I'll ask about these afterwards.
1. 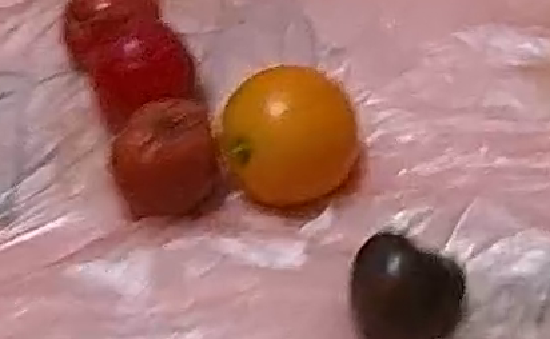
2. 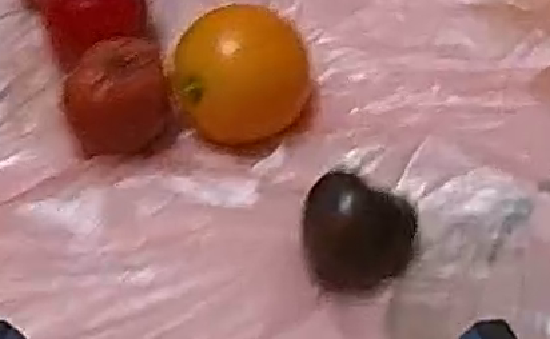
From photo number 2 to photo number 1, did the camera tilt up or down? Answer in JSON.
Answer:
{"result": "up"}
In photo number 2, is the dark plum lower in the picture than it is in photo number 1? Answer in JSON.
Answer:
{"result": "no"}
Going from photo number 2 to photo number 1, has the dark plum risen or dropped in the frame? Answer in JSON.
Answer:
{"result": "dropped"}
